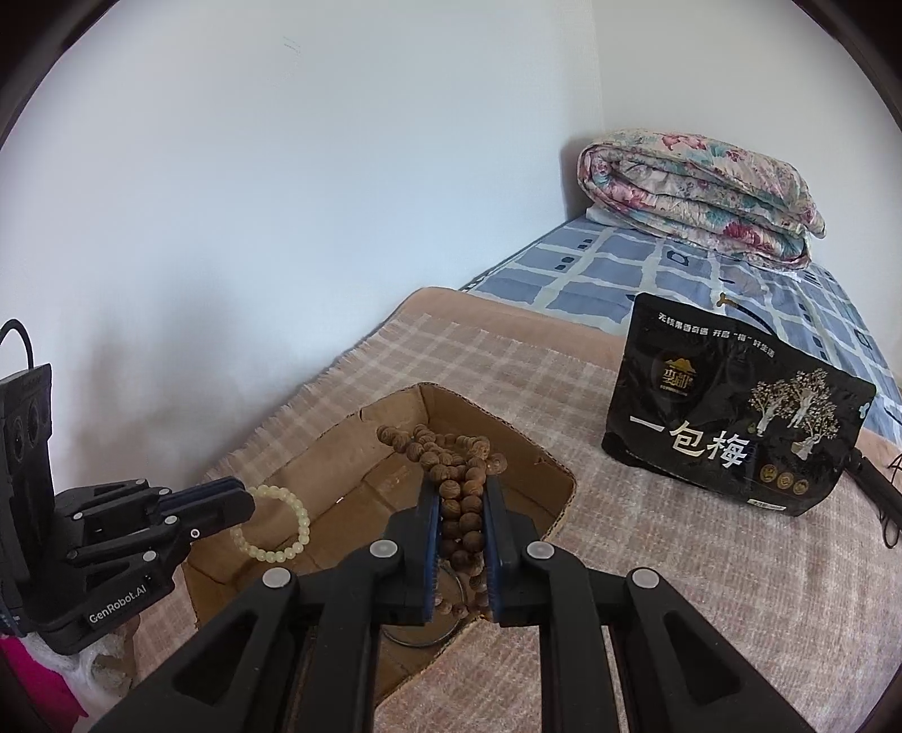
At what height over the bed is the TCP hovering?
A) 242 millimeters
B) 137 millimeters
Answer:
B
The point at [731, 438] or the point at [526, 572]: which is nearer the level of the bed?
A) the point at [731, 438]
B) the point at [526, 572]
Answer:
A
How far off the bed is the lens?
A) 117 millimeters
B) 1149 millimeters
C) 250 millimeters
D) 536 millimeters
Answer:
C
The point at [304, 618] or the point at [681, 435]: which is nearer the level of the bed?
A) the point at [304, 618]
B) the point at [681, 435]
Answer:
B
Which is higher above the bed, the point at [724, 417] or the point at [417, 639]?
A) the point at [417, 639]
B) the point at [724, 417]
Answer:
B
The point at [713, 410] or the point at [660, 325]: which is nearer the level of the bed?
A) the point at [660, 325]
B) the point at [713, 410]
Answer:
B
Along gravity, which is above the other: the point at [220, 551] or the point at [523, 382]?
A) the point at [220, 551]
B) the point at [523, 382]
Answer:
A
